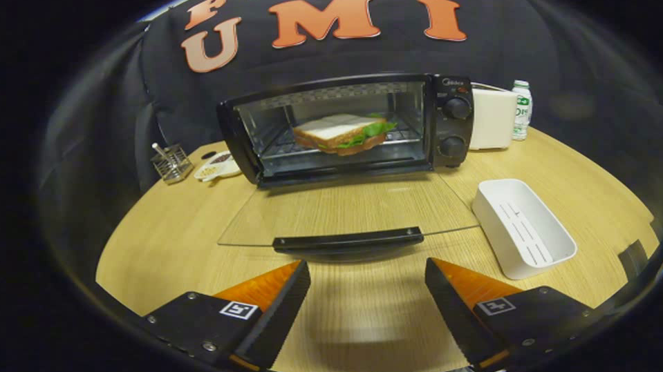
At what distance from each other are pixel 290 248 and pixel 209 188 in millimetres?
337

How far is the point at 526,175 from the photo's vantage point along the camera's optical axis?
0.967 feet

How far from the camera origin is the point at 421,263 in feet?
0.685

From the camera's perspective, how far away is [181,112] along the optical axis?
0.920m

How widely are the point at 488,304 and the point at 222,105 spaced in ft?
1.259

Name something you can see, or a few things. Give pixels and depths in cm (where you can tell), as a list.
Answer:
- round wooden table [360,316]: 17.0 cm
- white box [493,117]: 33.7 cm
- wire holder [171,163]
- small dish [216,168]: 54.0 cm
- black handle [348,241]: 20.9 cm
- white oblong tray [526,228]: 19.9 cm

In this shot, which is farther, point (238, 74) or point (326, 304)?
point (238, 74)

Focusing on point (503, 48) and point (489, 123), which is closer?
point (489, 123)

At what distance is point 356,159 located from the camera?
0.383 metres

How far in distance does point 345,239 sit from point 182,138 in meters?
1.228

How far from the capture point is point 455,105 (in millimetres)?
260

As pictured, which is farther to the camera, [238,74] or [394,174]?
[238,74]

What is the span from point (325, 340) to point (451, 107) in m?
0.349

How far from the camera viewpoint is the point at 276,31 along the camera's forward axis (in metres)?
0.642

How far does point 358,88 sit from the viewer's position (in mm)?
284

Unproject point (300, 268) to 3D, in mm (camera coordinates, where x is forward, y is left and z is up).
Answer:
(140, 22, -62)

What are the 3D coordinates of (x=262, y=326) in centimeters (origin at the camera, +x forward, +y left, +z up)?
(7.3, 3.2, -6.6)

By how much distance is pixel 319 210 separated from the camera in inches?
12.99
